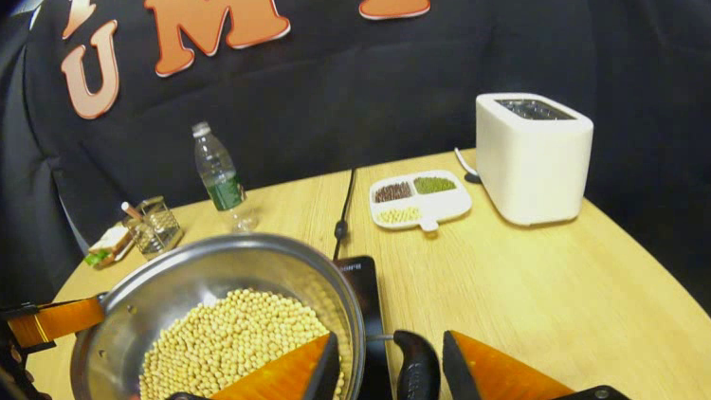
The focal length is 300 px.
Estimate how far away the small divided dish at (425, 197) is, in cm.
46.1
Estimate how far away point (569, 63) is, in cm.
58.8
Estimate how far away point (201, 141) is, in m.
0.412
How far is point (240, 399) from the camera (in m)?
0.077
